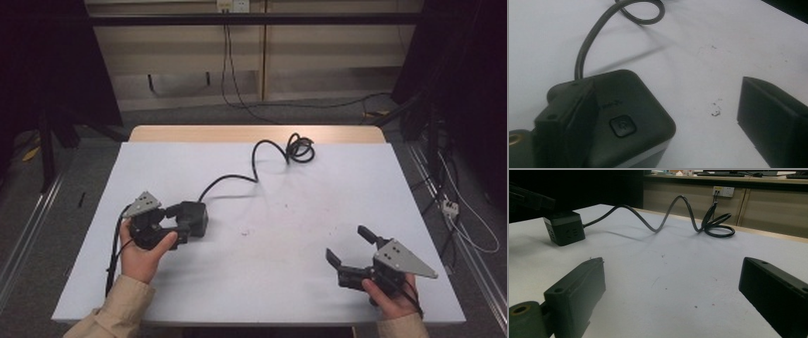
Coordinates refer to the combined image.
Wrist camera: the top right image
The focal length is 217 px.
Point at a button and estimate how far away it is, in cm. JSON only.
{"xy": [621, 125], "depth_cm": 11.4}
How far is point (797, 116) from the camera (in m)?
0.07
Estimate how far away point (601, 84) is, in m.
0.13
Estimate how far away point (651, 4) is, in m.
0.37
